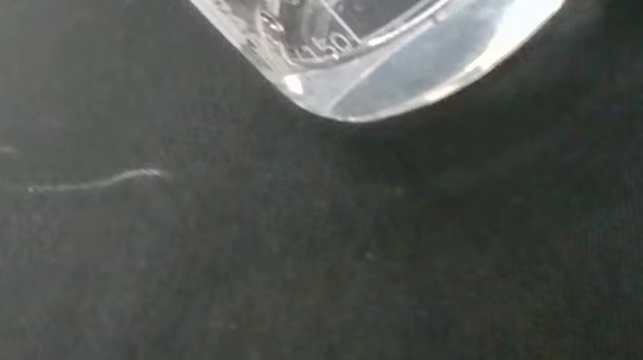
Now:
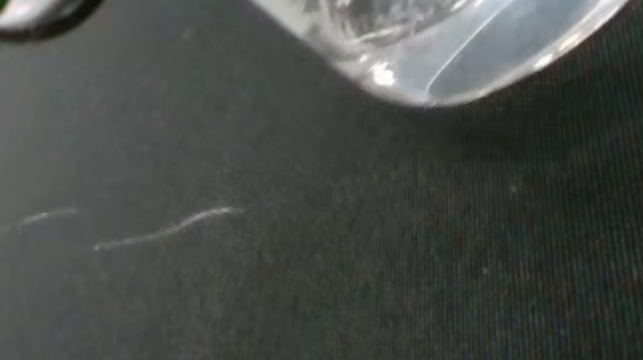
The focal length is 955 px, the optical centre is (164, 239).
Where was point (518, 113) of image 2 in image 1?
[411, 127]
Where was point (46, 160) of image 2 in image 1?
out of view
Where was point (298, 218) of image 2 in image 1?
[220, 189]
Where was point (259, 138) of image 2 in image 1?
[191, 111]
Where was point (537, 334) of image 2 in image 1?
[402, 312]
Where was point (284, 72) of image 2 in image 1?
[219, 53]
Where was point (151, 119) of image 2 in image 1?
[90, 74]
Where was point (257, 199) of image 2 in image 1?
[185, 167]
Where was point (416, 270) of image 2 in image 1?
[314, 248]
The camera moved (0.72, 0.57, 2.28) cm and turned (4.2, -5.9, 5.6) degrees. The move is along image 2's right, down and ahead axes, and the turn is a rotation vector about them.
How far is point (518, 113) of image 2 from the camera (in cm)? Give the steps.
In image 1: (411, 127)
Lens distortion: small
Corrected for the turn = (411, 127) rotated by (-4.2, 5.9, -5.6) degrees = (508, 166)
Shift in y = 166 − 113 = 53 px
Pixels from centre = 166 − 239 = -73 px
Depth = (focal length × move down − pixels from centre × move ahead) / shift = (955 × 0.57 − (-73) × 2.28) / 53 = (544.35 − (-166.44)) / 53 = 710.79 / 53 = 13.4 cm
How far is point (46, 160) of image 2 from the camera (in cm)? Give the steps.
In image 1: out of view, so can't triangulate
Depth by eye ≈ 30.2 cm
